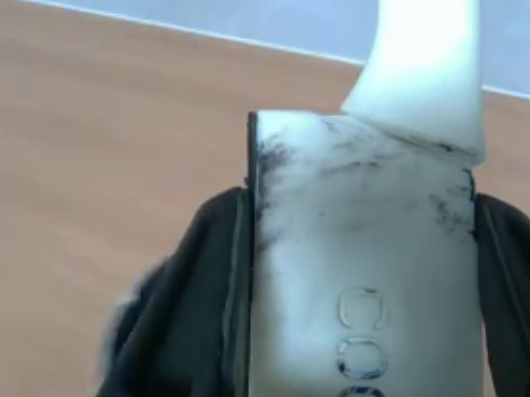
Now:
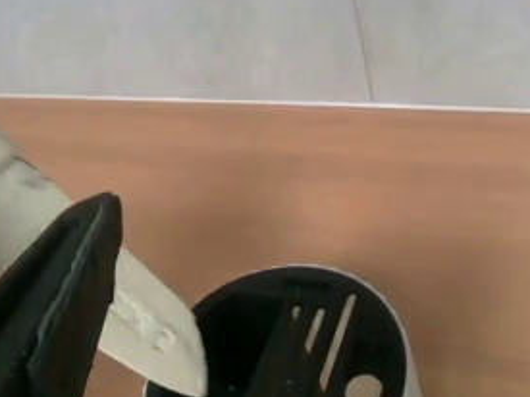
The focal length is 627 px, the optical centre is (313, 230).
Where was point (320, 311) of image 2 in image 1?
hidden
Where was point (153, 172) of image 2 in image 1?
[140, 99]
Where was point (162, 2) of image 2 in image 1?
out of view
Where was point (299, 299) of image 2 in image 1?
hidden
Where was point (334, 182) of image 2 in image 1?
hidden
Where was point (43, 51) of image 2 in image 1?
out of view
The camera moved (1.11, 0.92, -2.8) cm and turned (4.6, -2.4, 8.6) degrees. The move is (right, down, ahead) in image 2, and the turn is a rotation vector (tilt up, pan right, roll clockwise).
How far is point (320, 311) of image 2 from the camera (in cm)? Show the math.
In image 1: hidden, so can't triangulate
Depth ~ 38.0 cm
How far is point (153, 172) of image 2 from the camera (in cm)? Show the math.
In image 1: (140, 99)
Lens distortion: small
Corrected for the turn = (140, 99) rotated by (-4.6, 2.4, -8.6) degrees = (156, 176)
Shift in y = 176 - 172 = 4 px, too small to triangulate
Depth ~ 89.2 cm
